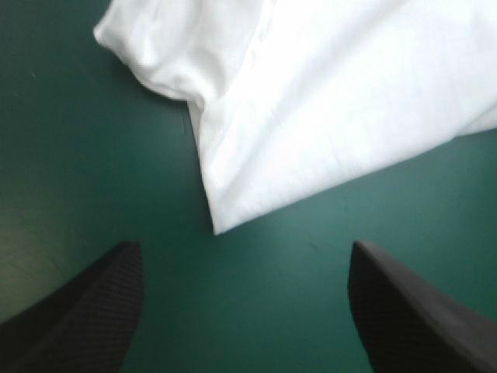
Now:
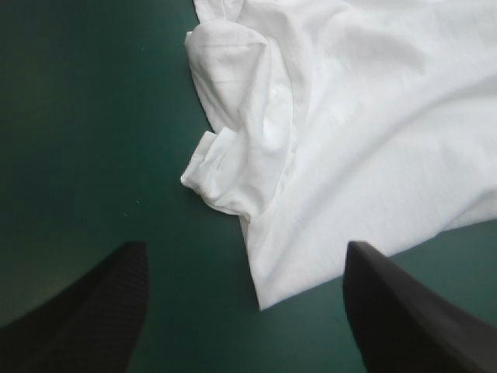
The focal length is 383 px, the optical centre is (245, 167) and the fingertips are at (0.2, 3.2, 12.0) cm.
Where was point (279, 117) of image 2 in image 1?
out of view
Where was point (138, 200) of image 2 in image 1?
[34, 73]
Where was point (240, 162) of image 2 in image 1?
[190, 10]
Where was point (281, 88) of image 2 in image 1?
out of view
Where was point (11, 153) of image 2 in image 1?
out of view
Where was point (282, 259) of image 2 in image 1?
[247, 166]
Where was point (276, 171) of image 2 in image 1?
[245, 30]
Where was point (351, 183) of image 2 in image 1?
[348, 62]
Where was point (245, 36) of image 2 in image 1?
out of view
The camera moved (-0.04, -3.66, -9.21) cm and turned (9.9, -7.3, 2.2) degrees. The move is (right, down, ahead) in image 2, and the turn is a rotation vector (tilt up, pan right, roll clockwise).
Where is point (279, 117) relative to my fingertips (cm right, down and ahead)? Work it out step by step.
Match in image 1: out of view, so can't triangulate
Depth ≈ 30.1 cm
Right of the camera = (x - centre x) * depth / focal length = (279 - 245) * 30.1 / 383 = 2.7 cm
Down from the camera = (y - centre y) * depth / focal length = (117 - 167) * 30.1 / 383 = -3.9 cm
From the fingertips = (right, down, depth) - fingertips = (2.7, -3.9, 30.1) - (0.2, 3.2, 12.0) = (2.5, -7.1, 18.1) cm
Would closing now pinch that exact spot? no
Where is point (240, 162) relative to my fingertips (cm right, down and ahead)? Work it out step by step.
Match in image 1: (190, 10)
Lens distortion: small
Corrected for the turn = (190, 10) rotated by (-9.9, 7.3, -2.2) degrees = (236, 85)
Disparity in y = 85 - 162 = -77 px
Pixels from centre = 85 - 167 = -82 px
Depth = (focal length * move down - pixels from centre * move ahead) / disparity = (383 * (-3.66) - (-82) * (-9.21)) / (-77) = (-1401.78 - 755.22) / (-77) = -2157 / (-77) = 28.0 cm
Right of the camera = (x - centre x) * depth / focal length = (240 - 245) * 28.0 / 383 = -0.4 cm
Down from the camera = (y - centre y) * depth / focal length = (162 - 167) * 28.0 / 383 = -0.4 cm
From the fingertips = (right, down, depth) - fingertips = (-0.4, -0.4, 28.0) - (0.2, 3.2, 12.0) = (-0.6, -3.6, 16.0) cm
Would closing now pinch that exact spot? no
